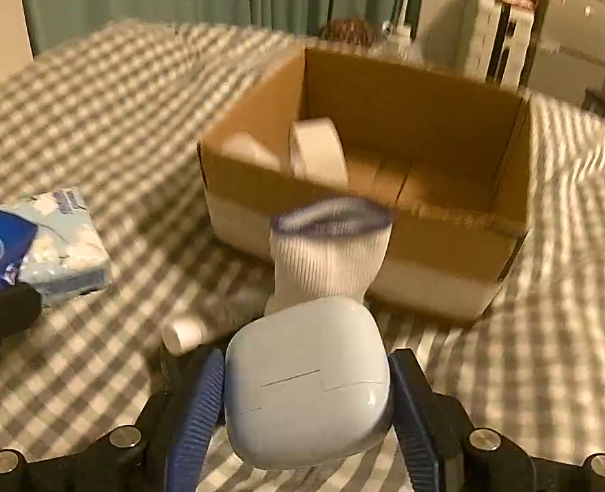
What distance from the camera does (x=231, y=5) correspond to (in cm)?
184.4

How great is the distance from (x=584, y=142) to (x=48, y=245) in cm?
54.3

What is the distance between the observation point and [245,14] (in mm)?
2041

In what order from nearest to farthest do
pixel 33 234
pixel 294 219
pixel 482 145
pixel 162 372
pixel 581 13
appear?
1. pixel 33 234
2. pixel 294 219
3. pixel 162 372
4. pixel 482 145
5. pixel 581 13

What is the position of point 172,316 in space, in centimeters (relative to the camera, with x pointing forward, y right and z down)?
(29.1, -9.3, 5.0)

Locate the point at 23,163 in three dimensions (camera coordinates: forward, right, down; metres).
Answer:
(0.295, -0.233, -0.069)

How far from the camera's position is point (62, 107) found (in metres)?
0.340

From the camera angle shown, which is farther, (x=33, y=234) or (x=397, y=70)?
(x=397, y=70)

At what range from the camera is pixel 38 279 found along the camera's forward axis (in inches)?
5.25

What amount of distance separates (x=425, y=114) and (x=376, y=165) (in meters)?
0.072

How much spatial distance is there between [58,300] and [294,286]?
0.375ft

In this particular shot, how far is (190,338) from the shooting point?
0.242 metres

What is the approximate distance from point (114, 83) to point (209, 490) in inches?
15.16

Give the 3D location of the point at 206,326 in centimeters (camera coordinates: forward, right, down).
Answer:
(25.4, -5.9, 5.0)

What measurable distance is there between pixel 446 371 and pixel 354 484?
4.00 inches

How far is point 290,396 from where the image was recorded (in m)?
0.104

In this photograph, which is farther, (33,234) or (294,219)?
(294,219)

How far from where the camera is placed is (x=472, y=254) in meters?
0.233

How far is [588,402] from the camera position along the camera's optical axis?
0.579ft

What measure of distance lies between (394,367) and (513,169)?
27.1 cm

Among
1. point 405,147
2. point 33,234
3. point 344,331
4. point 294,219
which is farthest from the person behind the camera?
point 405,147

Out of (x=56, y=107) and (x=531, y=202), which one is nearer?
(x=531, y=202)

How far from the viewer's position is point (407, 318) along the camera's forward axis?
300mm
